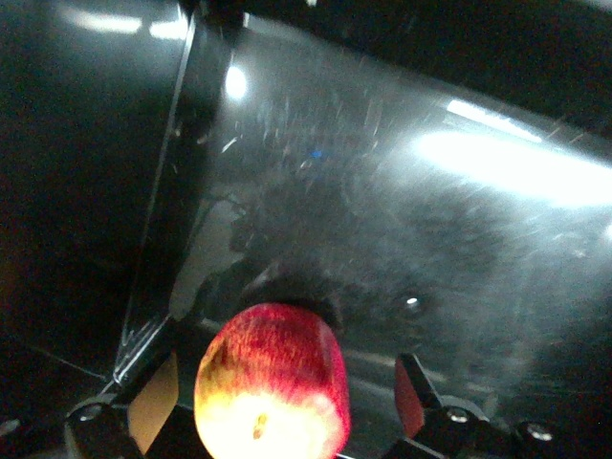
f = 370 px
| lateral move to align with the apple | 4 millimetres left |
